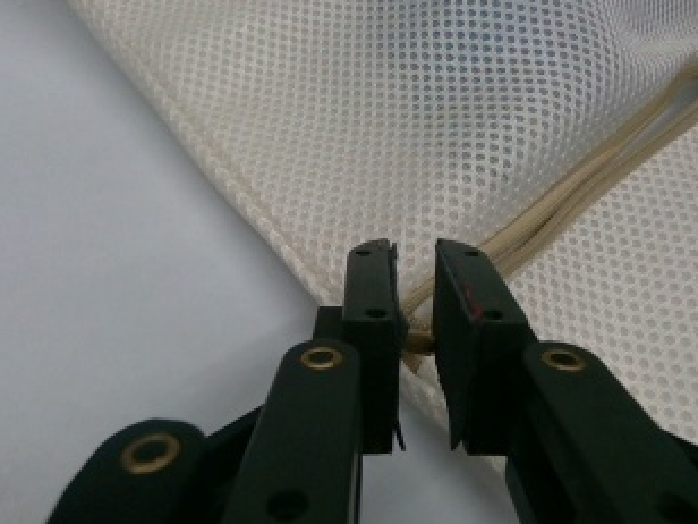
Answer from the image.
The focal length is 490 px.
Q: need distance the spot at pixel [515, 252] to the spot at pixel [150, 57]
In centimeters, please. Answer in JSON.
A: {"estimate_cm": 14.4}
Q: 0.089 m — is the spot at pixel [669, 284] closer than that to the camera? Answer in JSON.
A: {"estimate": false}
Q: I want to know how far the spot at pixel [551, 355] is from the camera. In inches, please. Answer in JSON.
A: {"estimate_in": 2.8}
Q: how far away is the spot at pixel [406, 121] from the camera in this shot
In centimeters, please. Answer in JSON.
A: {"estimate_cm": 16.4}
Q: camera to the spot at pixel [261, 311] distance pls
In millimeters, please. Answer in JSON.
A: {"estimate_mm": 147}
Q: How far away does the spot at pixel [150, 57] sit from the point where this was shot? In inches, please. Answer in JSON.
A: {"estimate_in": 7.0}
